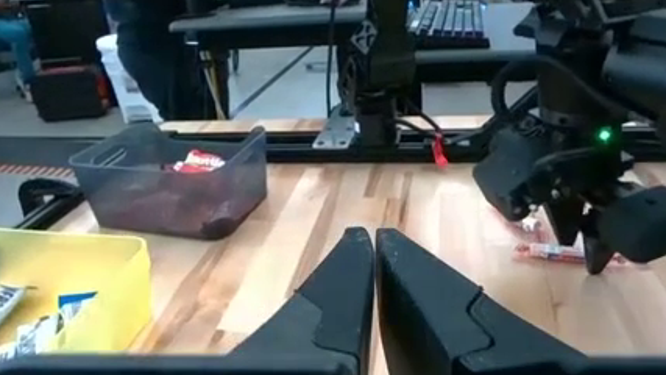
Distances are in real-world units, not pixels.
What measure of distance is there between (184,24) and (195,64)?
16.2 cm

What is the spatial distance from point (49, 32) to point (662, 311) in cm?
436.5

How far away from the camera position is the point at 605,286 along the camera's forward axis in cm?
41.8

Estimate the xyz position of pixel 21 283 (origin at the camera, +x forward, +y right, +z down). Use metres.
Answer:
(0.463, -0.287, 0.088)

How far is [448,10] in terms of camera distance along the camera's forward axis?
1.176 metres

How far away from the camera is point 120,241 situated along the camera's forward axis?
419 mm

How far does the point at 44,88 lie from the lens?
3.710 m

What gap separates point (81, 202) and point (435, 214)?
0.436m

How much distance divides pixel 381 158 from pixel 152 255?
31.3cm

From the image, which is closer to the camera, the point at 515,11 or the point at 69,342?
the point at 69,342

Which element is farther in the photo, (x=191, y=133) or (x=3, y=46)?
(x=3, y=46)

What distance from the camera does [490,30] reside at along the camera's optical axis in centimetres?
104.2

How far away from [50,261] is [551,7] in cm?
45.3

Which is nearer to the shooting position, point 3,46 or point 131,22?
point 131,22

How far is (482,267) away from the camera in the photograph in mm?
453

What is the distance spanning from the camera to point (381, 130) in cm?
66.4

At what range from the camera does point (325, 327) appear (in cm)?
6.5

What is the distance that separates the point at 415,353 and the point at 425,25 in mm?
987

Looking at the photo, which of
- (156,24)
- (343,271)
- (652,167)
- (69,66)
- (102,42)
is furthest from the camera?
(69,66)

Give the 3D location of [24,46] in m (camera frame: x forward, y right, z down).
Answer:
(3.797, -2.388, -1.091)

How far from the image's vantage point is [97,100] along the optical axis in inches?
149.12

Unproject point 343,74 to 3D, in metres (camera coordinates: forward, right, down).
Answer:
(0.640, 0.014, -0.145)

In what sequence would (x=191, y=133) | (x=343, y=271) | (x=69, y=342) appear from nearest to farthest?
1. (x=343, y=271)
2. (x=69, y=342)
3. (x=191, y=133)
